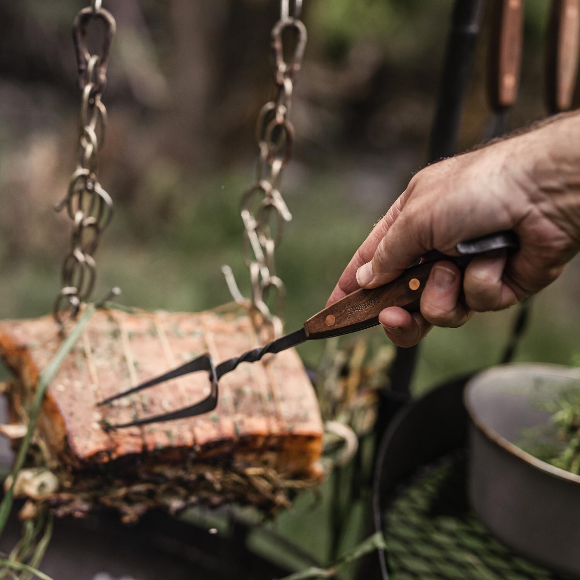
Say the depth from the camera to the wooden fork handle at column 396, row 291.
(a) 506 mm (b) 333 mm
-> a
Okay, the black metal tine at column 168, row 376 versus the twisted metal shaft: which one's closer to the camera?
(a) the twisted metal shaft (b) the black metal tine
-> a
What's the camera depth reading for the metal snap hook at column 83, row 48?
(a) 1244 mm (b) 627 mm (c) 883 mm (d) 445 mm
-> b
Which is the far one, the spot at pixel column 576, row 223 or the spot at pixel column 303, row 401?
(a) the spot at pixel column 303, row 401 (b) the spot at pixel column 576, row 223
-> a
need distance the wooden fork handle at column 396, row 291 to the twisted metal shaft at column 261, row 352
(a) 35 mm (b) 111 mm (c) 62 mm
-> b
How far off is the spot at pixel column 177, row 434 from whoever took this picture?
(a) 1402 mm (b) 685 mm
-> b
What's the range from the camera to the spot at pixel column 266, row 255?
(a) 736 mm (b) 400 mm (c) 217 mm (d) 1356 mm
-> a
